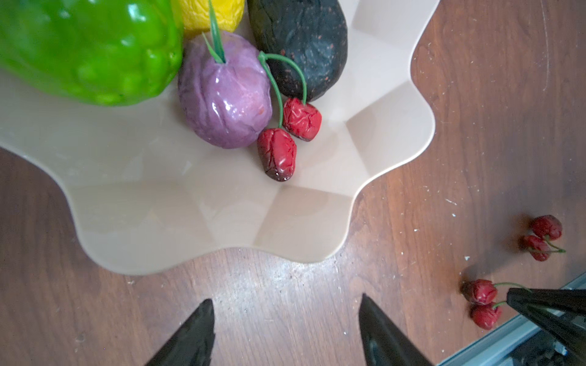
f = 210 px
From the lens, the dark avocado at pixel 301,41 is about 115 millimetres away.
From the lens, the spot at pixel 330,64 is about 123 millimetres away.
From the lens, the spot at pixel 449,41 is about 217 millimetres away.
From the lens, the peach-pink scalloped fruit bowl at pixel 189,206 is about 121 millimetres away.
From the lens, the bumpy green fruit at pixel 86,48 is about 71 millimetres away.
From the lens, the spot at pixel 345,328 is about 200 millimetres away.
